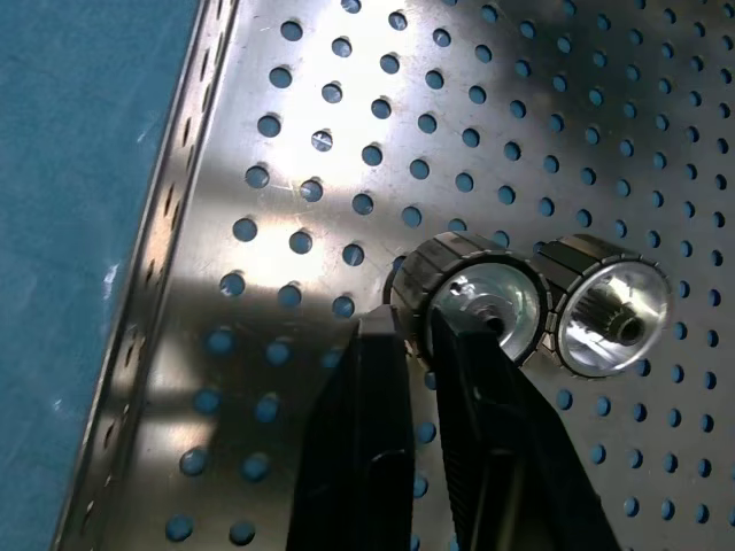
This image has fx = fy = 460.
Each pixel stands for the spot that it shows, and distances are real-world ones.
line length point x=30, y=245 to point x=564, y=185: 14.9 cm.
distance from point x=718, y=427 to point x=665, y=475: 2.8 cm.
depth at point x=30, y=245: 9.8 cm.
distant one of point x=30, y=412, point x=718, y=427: Point x=718, y=427.
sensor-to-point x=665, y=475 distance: 15.0 cm.
